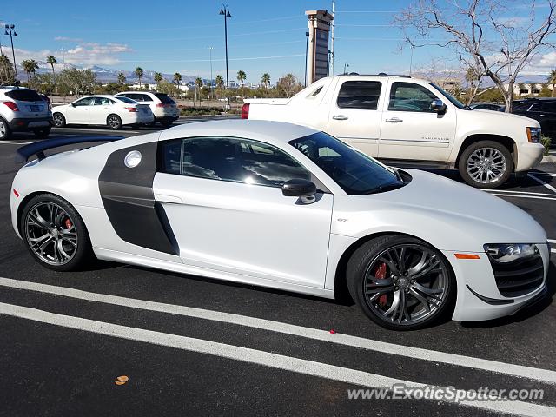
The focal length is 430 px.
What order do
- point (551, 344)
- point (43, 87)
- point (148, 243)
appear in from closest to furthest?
1. point (551, 344)
2. point (148, 243)
3. point (43, 87)

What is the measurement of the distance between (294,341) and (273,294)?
0.70 m

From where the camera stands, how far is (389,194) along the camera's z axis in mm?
3184

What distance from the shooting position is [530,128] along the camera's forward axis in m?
7.14

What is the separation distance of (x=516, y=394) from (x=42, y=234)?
153 inches

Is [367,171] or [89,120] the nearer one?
[367,171]

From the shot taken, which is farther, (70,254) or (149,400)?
(70,254)

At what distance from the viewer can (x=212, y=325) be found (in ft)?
9.95

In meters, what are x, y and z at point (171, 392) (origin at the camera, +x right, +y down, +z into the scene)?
(-0.59, 1.01, 2.35)

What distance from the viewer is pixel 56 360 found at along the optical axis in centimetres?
261

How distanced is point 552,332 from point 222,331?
232 centimetres

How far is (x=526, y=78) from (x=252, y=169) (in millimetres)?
16527

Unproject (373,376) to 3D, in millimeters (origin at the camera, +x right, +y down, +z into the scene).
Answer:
(564, 987, 2498)

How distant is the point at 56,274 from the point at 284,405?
262cm

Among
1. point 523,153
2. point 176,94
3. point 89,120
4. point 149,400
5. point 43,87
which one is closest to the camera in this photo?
point 149,400

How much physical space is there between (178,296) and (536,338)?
2.64 m

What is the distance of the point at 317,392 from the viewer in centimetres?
236

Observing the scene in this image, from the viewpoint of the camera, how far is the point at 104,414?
2.17 meters

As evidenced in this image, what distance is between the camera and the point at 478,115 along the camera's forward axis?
7.25 metres

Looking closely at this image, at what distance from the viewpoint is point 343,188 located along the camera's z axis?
3.12 metres

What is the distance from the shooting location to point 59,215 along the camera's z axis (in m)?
3.74

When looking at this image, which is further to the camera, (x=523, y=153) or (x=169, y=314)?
(x=523, y=153)

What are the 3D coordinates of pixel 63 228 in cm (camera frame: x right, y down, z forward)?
(-191, 18, 379)
